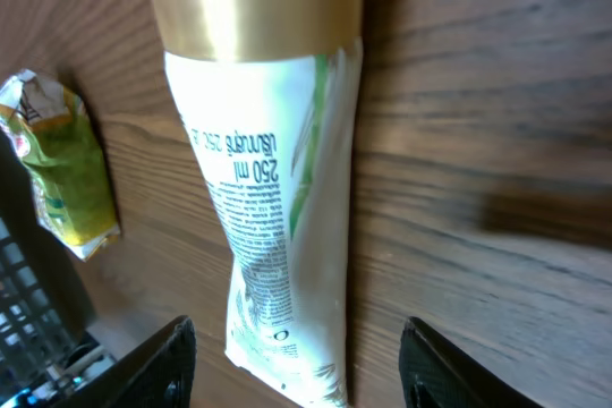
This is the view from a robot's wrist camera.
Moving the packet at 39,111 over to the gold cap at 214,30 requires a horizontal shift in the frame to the right.
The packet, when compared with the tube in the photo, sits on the left.
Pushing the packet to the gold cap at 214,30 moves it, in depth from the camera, closer
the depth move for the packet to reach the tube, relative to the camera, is closer
